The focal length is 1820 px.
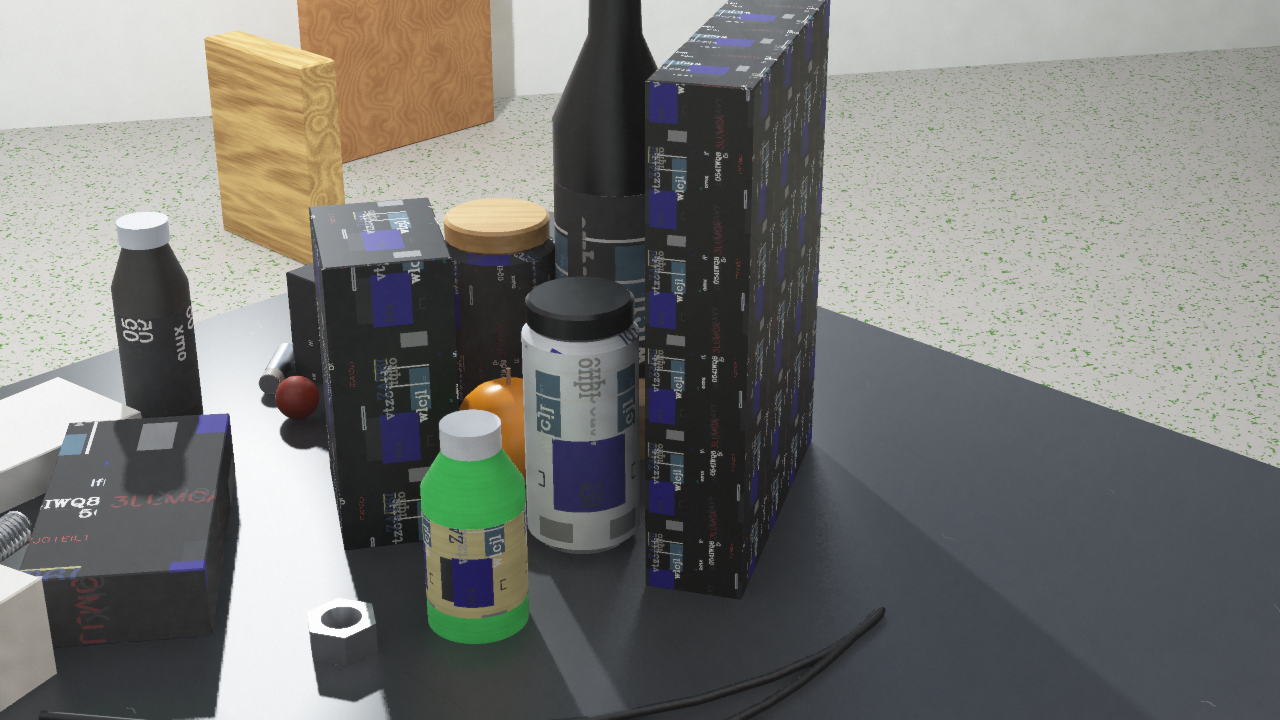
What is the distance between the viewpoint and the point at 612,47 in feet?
3.44

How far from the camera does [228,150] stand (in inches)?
140.30

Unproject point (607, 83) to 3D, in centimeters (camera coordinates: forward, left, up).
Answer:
(104.8, 1.9, 16.0)

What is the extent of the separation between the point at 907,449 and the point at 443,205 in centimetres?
279.2

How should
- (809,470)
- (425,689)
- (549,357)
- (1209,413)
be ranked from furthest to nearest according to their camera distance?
1. (1209,413)
2. (809,470)
3. (549,357)
4. (425,689)

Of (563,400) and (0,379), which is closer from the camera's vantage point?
(563,400)

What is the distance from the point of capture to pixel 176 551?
0.91m

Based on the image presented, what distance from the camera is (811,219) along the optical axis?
101.5 centimetres

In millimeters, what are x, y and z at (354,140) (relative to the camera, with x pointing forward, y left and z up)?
(4050, 637, 490)

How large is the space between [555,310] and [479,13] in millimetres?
3381

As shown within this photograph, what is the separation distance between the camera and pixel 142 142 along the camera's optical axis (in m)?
4.19

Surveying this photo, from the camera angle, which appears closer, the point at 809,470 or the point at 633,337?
the point at 633,337

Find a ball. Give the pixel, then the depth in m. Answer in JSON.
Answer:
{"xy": [297, 397], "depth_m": 1.118}

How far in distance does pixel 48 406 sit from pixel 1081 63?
13.409 feet

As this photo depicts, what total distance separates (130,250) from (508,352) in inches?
9.15

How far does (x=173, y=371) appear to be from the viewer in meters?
1.10

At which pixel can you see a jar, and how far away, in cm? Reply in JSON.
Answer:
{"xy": [495, 282], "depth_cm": 109.7}

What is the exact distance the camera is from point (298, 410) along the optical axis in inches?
44.11

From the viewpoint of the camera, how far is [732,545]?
3.050ft
